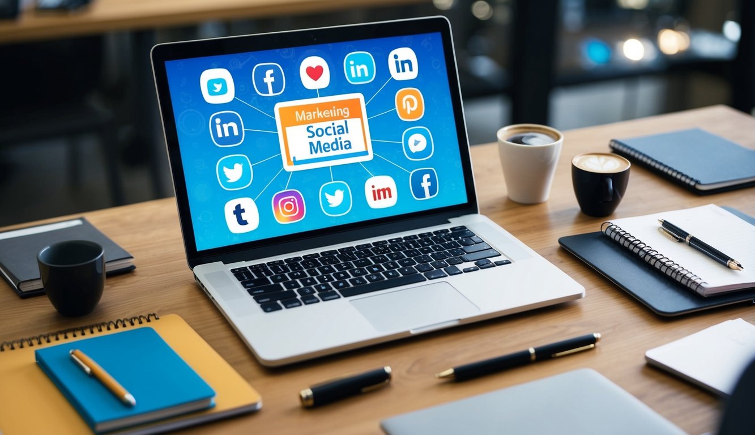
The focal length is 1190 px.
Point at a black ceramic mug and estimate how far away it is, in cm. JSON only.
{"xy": [72, 275], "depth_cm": 110.8}
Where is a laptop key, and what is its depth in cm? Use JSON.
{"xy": [383, 285], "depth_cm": 116.2}
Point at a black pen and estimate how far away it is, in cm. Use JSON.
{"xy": [521, 358], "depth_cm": 106.2}
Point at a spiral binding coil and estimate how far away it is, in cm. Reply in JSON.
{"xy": [653, 257], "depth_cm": 120.3}
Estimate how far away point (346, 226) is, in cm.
125.7
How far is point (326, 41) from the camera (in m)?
1.261
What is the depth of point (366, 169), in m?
1.270
